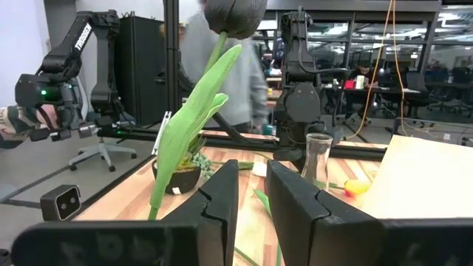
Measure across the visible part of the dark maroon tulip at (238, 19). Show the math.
Real span ≈ 3.4 cm
Edges: (206, 19), (261, 19)
Span in pixels = 261 - 206 = 55 px
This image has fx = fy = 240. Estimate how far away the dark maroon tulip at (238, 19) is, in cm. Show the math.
Depth = focal length · real span / span in pixels = 240 · 3.4 / 55 = 14.8 cm
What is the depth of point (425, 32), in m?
4.037
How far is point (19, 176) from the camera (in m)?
2.254
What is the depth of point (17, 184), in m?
2.109
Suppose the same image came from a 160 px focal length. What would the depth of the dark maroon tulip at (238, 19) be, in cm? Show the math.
Depth = focal length · real span / span in pixels = 160 · 3.4 / 55 = 9.9 cm
